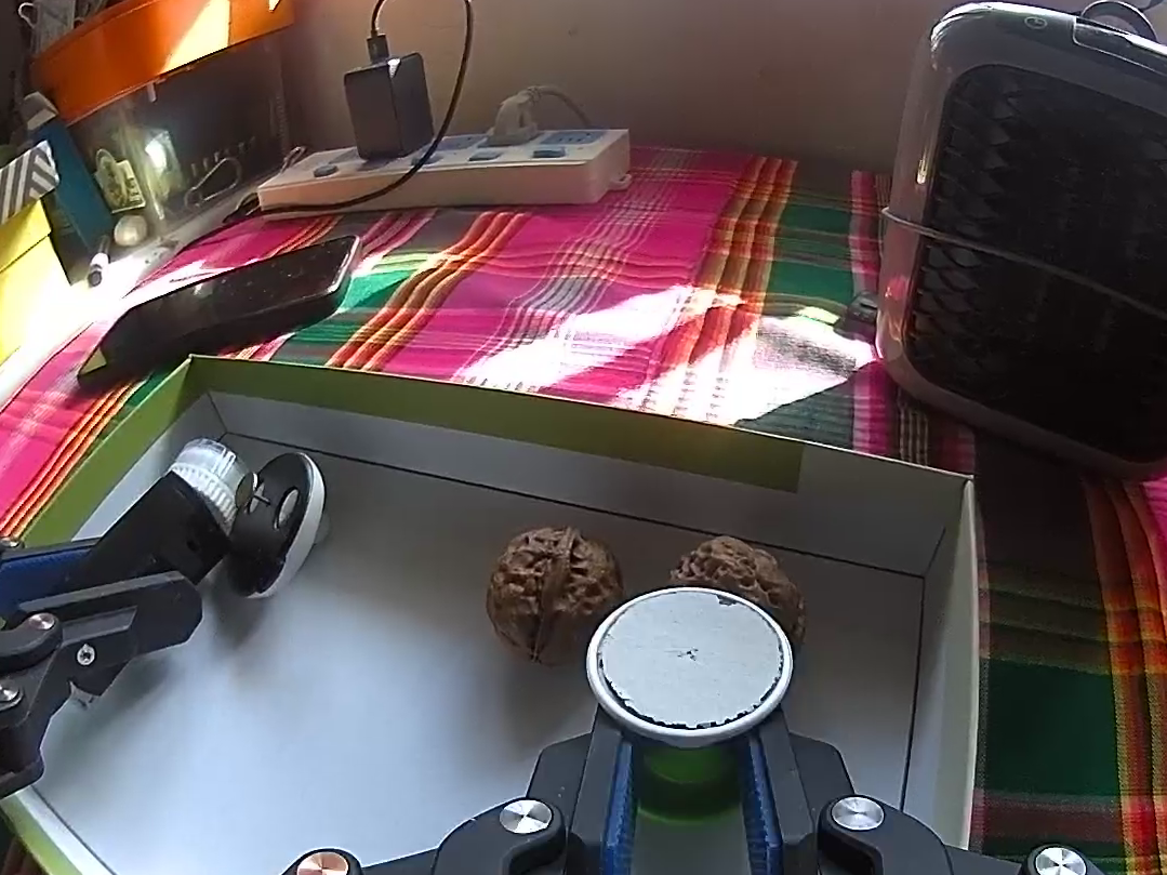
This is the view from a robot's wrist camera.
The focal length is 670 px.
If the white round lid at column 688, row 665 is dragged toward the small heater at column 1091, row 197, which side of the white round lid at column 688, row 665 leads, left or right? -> right
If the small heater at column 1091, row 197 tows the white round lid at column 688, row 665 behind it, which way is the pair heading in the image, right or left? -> right
